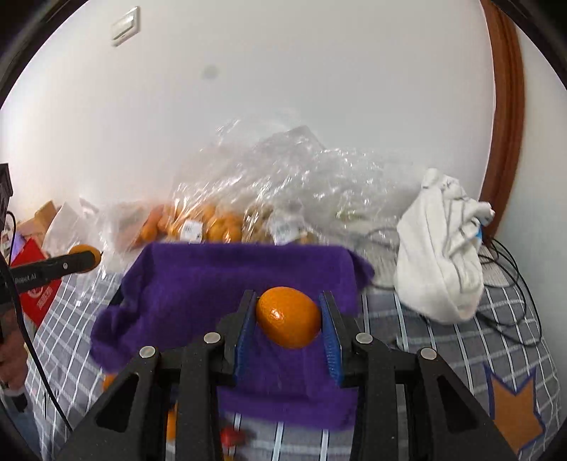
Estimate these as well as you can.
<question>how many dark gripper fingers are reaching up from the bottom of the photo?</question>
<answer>two</answer>
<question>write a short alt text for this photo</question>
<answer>a robot gripper faces a patterned table with cloths and clear plastic bags of produce against a pale wall.</answer>
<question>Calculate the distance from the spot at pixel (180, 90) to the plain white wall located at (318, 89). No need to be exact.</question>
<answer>10 inches</answer>
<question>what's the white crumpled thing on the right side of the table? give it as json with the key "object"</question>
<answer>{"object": "towel"}</answer>
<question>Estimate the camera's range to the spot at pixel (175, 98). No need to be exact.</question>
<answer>13 inches</answer>
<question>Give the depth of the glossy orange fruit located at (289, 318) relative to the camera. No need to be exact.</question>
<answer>4 inches</answer>
